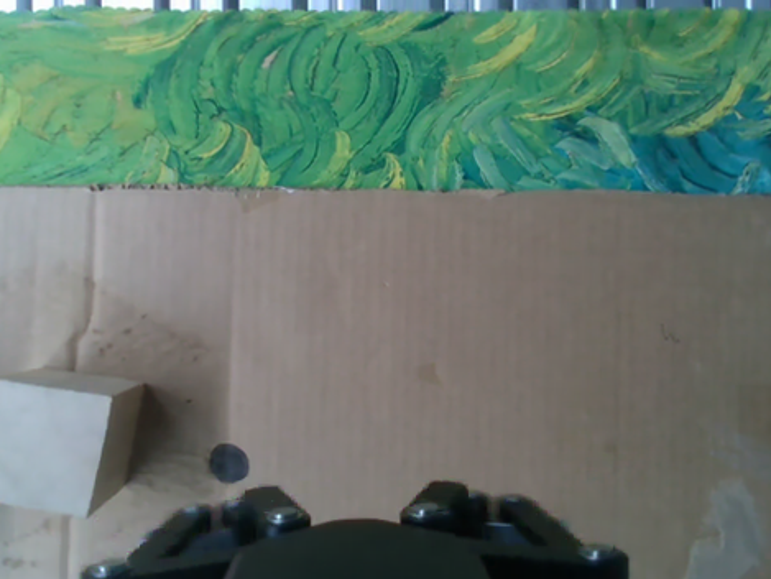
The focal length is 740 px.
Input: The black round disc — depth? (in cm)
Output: 41.9
